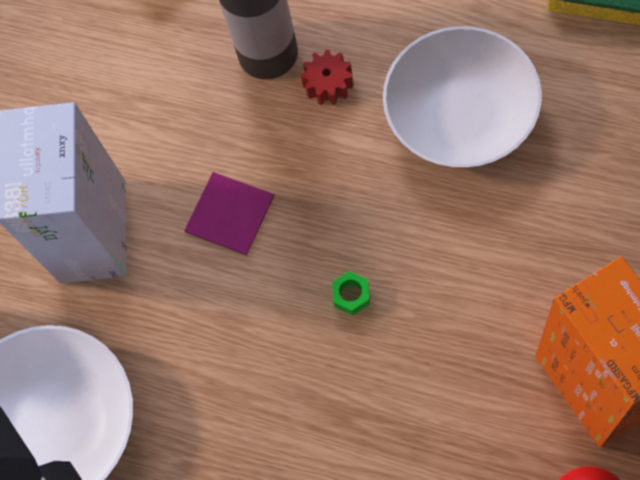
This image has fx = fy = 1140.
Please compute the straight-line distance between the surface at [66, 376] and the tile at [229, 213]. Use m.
0.209 m.

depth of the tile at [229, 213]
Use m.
1.063 m.

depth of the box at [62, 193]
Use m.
0.908 m.

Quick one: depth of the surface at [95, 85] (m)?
1.128 m.

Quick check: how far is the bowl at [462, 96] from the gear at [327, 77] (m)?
0.129 m.

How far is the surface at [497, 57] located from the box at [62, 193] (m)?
0.430 m.

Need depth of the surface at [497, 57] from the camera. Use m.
1.075 m.

